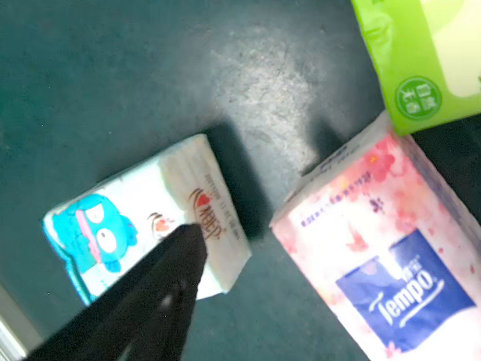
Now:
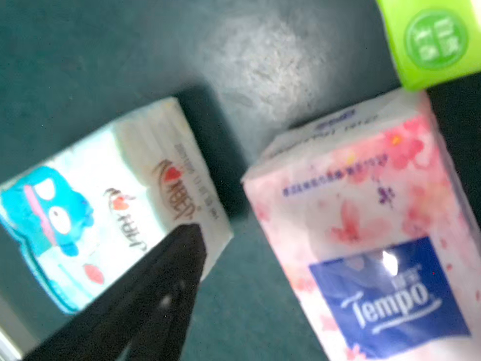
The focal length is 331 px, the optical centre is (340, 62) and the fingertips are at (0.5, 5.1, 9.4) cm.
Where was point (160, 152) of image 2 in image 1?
[194, 181]
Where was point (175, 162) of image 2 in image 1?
[206, 190]
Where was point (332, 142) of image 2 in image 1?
[330, 174]
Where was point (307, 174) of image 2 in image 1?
[315, 205]
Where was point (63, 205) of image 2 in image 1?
[110, 227]
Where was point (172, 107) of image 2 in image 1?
[202, 142]
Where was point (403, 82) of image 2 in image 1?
[393, 129]
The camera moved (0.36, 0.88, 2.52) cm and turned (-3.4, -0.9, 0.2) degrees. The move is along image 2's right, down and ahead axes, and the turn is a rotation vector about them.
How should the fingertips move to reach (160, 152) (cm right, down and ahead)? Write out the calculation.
Match in image 1: (194, 181)
Lens distortion: small
Corrected for the turn = (194, 181) rotated by (3.4, 0.9, -0.2) degrees = (203, 159)
Shift in x = 203 - 160 = 43 px
Pixels from centre = 203 - 340 = -137 px
Depth = (focal length * move right - pixels from centre * move ahead) / shift = (331 * 0.36 - (-137) * 2.52) / 43 = (119.16 - (-345.24)) / 43 = 464.4 / 43 = 10.8 cm
Right of the camera ~ -5.9 cm
Down from the camera ~ 2.7 cm
From the fingertips = (right, down, depth) - fingertips = (-5.9, 2.7, 10.8) - (0.5, 5.1, 9.4) = (-6.4, -2.4, 1.4) cm
Between the fingers? no
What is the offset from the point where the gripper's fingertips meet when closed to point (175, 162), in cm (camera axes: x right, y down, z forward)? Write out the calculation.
Match in image 1: (206, 190)
Lens distortion: small
Corrected for the turn = (206, 190) rotated by (3.4, 0.9, -0.2) degrees = (215, 168)
Shift in x = 215 - 175 = 40 px
Pixels from centre = 215 - 340 = -125 px
Depth = (focal length * move right - pixels from centre * move ahead) / shift = (331 * 0.36 - (-125) * 2.52) / 40 = (119.16 - (-315)) / 40 = 434.16 / 40 = 10.9 cm
Right of the camera ~ -5.5 cm
Down from the camera ~ 3.1 cm
From the fingertips = (right, down, depth) - fingertips = (-5.5, 3.1, 10.9) - (0.5, 5.1, 9.4) = (-6.0, -2.0, 1.5) cm
Between the fingers? no
